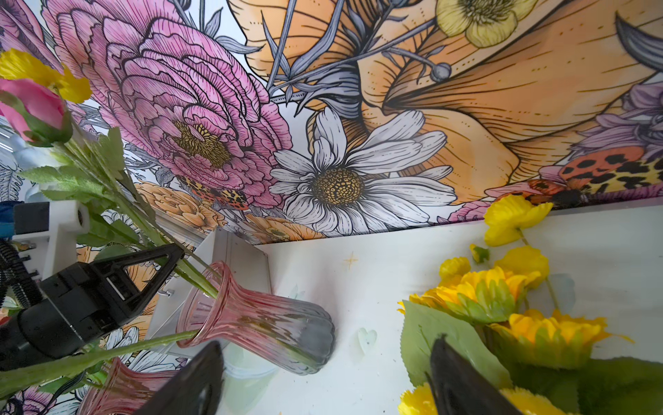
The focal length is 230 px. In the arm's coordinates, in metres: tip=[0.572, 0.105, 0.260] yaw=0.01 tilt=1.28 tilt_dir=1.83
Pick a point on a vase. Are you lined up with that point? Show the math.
Vase: at (284, 329)
Spot straight below the gripper: (483, 404)
Error right in the picture ~ -0.199 m
Error up in the picture ~ 0.082 m
Picture right, in the arm's axes = (cos(yaw), sin(yaw)) = (cos(0.01), sin(0.01)) = (1.000, 0.010)
Picture up, in the arm's axes = (-sin(yaw), cos(yaw)) = (-0.010, 1.000)
Move = error right * picture right + error up * picture up = -0.199 * (1.000, 0.010) + 0.082 * (-0.010, 1.000) = (-0.200, 0.080) m
Goal = tip + move = (0.572, 0.105) + (-0.200, 0.080) = (0.372, 0.185) m
Distance to move = sqrt((-0.200)**2 + 0.080**2) = 0.215 m
Lined up (within 0.02 m)? 0.215 >= 0.02, so no
